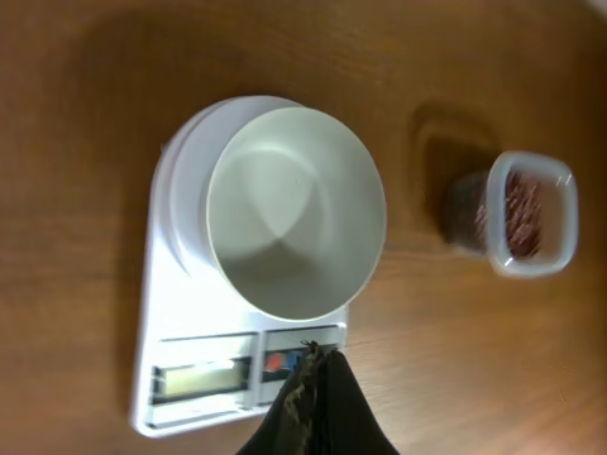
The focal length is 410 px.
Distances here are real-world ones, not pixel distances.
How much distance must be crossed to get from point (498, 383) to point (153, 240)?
0.450 m

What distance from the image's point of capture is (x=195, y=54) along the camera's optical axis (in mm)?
286

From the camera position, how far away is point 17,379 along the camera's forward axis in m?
0.230

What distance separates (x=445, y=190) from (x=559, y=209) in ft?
0.467

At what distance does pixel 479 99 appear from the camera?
47.3 centimetres

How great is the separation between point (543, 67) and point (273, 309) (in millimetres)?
561

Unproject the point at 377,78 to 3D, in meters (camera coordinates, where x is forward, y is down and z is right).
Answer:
(0.381, -0.139, 0.070)

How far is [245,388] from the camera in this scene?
285 mm

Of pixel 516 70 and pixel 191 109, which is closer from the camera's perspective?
pixel 191 109

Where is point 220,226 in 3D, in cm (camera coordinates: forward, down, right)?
(25.0, 0.0, -4.9)

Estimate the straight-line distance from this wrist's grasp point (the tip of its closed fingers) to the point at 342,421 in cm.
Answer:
3.3

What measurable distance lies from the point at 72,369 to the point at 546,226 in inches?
18.74

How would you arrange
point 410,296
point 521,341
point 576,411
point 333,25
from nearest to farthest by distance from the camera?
point 333,25 < point 410,296 < point 521,341 < point 576,411

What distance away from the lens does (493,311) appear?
0.485m

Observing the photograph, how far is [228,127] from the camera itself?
9.70 inches

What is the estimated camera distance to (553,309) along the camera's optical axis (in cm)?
57.0

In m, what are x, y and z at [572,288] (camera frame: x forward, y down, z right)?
(0.605, 0.095, 0.416)

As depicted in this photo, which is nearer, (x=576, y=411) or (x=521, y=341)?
(x=521, y=341)

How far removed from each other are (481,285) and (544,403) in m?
0.240

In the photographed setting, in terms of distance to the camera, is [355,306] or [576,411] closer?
[355,306]

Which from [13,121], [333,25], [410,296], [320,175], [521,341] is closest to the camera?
[13,121]

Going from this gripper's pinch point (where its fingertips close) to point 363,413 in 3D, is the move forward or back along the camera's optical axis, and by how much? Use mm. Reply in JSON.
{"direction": "back", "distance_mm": 31}

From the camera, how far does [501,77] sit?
0.500 metres

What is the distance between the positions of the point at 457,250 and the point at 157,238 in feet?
1.057

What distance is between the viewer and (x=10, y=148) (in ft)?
0.755

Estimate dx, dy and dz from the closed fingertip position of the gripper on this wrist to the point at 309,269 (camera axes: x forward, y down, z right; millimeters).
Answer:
(181, -6, -1)

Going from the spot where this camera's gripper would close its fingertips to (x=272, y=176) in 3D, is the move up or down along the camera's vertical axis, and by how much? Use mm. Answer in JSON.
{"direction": "up", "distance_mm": 67}
